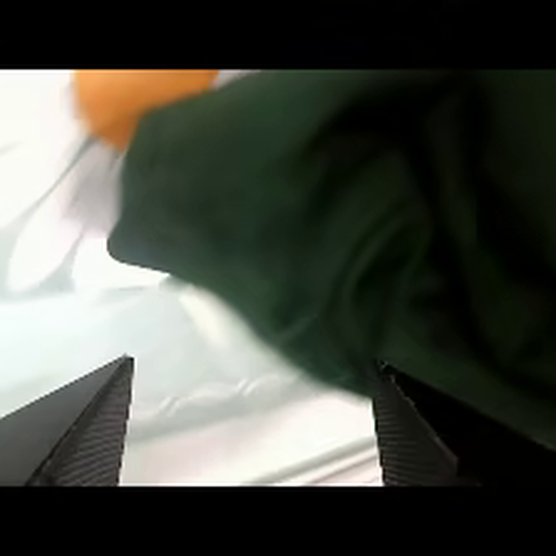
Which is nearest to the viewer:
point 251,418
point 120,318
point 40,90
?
point 40,90

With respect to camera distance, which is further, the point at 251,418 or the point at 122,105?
the point at 251,418

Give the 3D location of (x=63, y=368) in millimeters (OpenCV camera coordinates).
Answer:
(-65, 27, 199)

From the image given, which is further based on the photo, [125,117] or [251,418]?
[251,418]

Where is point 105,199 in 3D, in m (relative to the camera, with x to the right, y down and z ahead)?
(-0.045, -0.026, 0.174)

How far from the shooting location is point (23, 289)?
0.576ft

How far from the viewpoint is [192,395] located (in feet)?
0.808

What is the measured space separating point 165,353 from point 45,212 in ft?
0.253

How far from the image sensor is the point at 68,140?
0.158 metres

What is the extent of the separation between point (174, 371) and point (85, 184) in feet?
0.296

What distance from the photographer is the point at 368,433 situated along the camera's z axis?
36.2cm

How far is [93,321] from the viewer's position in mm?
196

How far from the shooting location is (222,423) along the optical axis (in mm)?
269

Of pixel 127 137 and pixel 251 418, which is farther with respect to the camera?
pixel 251 418

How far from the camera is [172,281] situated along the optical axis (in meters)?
0.206

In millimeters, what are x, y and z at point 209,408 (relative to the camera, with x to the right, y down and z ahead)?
(-21, 52, 258)

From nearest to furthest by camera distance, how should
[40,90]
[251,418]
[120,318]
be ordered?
[40,90] < [120,318] < [251,418]

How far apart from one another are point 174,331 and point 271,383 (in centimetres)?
7.1

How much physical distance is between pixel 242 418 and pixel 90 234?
131 millimetres

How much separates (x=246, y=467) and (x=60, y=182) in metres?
0.191

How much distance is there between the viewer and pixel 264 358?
261mm

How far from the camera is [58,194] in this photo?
6.51 inches

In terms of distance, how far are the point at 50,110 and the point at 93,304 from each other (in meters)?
0.065
